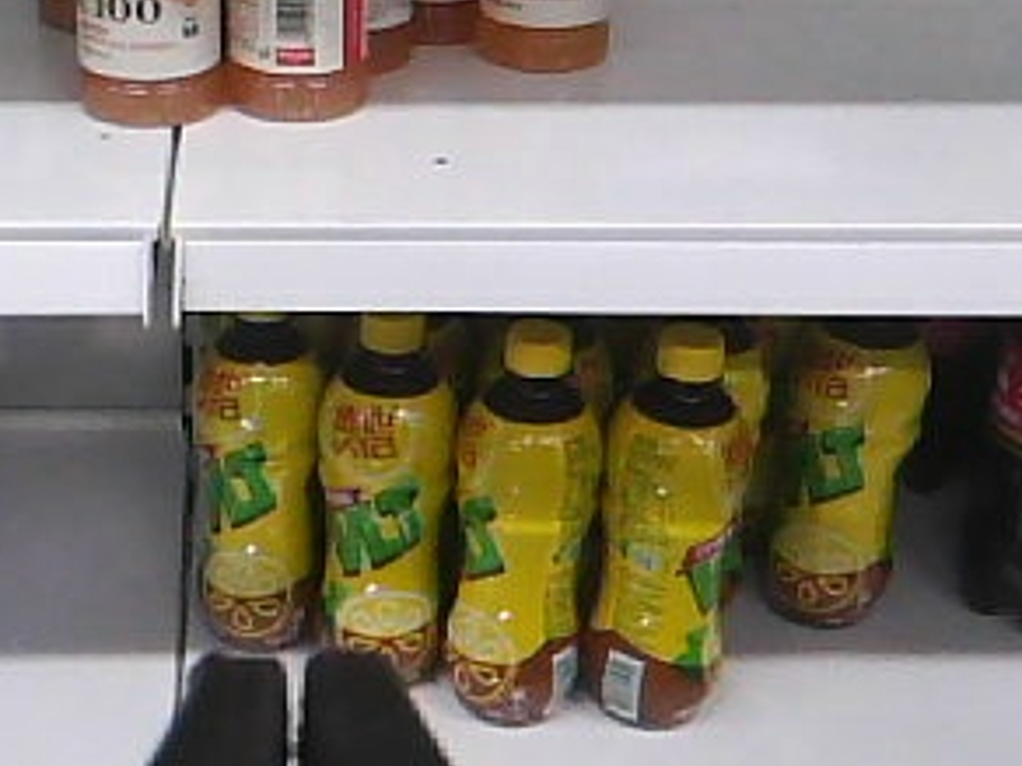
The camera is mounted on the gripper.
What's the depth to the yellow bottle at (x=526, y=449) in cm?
78.1 centimeters
